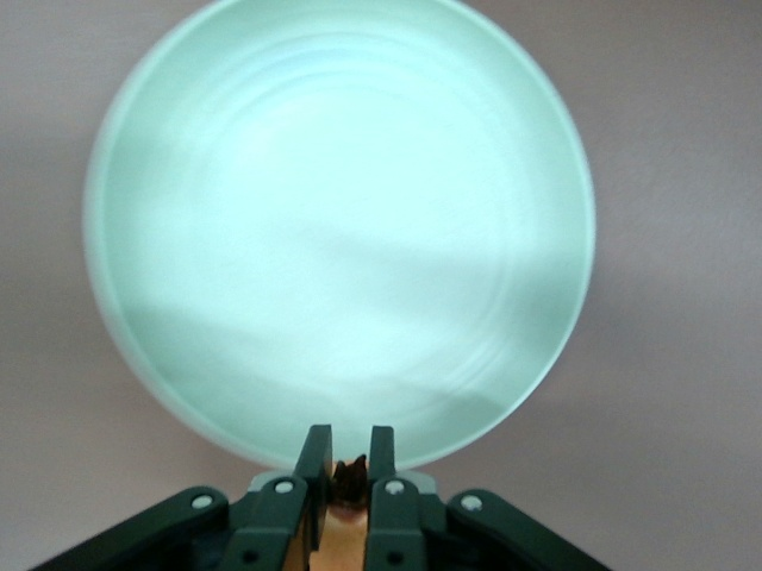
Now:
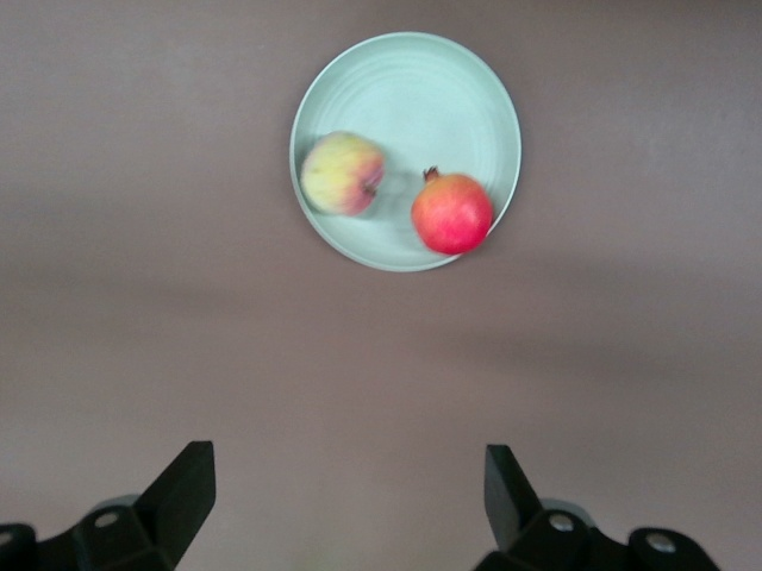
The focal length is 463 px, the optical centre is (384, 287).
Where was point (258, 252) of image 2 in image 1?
[41, 387]
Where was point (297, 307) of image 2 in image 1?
[111, 494]
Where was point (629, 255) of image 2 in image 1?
[739, 477]
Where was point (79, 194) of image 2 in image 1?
out of view
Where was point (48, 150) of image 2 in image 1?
out of view
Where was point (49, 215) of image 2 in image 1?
out of view
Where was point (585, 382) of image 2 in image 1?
out of view
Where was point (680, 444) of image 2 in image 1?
out of view
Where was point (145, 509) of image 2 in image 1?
on the gripper
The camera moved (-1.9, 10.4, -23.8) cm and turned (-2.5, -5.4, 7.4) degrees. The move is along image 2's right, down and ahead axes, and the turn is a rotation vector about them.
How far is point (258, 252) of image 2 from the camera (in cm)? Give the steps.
In image 1: (41, 387)
Lens distortion: small
Without the rotation = (41, 387) rotated by (2.5, 5.4, -7.4) degrees = (120, 398)
Disparity in y = 398 − 252 = 146 px
Pixels from centre = 398 − 287 = 111 px
Depth = (focal length × move down − pixels from centre × move ahead) / disparity = (463 × 10.4 − 111 × (-23.8)) / 146 = (4815.2 − (-2641.8)) / 146 = 7457 / 146 = 51.1 cm
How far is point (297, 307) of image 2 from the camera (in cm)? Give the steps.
In image 1: (111, 494)
Lens distortion: small
Without the rotation = (111, 494) rotated by (2.5, 5.4, -7.4) degrees = (196, 490)
Disparity in y = 490 − 307 = 183 px
Pixels from centre = 490 − 287 = 203 px
Depth = (focal length × move down − pixels from centre × move ahead) / disparity = (463 × 10.4 − 203 × (-23.8)) / 183 = (4815.2 − (-4831.4)) / 183 = 9646.6 / 183 = 52.7 cm
